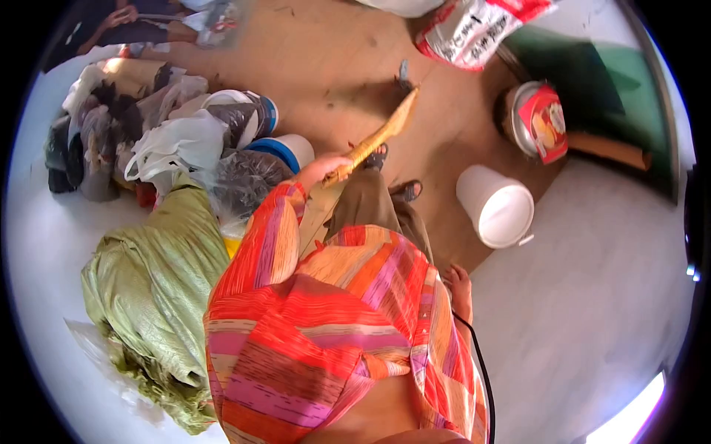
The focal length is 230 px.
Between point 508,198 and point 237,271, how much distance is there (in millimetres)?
995

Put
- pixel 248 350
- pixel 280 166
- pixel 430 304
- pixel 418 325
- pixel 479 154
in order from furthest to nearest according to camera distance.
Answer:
pixel 479 154 → pixel 280 166 → pixel 430 304 → pixel 418 325 → pixel 248 350

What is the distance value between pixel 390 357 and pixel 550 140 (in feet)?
3.964

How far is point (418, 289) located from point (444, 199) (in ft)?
3.559

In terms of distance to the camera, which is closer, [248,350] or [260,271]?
[248,350]

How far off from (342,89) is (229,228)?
0.875 metres

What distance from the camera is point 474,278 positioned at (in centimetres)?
141.7

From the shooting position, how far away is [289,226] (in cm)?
28.4

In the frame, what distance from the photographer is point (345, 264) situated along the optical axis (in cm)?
26.2

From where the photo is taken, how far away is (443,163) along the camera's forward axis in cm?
118.8

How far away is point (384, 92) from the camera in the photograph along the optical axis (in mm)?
1033

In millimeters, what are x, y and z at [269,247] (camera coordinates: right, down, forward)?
(-88, 26, 223)

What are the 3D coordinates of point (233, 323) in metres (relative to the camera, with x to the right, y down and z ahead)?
(-0.085, 0.070, 0.131)

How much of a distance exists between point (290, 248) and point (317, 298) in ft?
0.224

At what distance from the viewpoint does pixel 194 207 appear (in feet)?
1.754

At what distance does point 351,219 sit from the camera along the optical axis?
541 millimetres

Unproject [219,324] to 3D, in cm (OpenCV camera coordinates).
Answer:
(-9.6, 7.2, 12.9)

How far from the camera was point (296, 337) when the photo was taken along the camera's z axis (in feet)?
0.452

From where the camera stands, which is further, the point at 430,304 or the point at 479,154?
the point at 479,154

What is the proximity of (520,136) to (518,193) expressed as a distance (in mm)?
314

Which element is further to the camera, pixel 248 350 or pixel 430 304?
pixel 430 304

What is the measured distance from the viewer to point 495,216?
2.798 feet

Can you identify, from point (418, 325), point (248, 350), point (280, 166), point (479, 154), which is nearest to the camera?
point (248, 350)
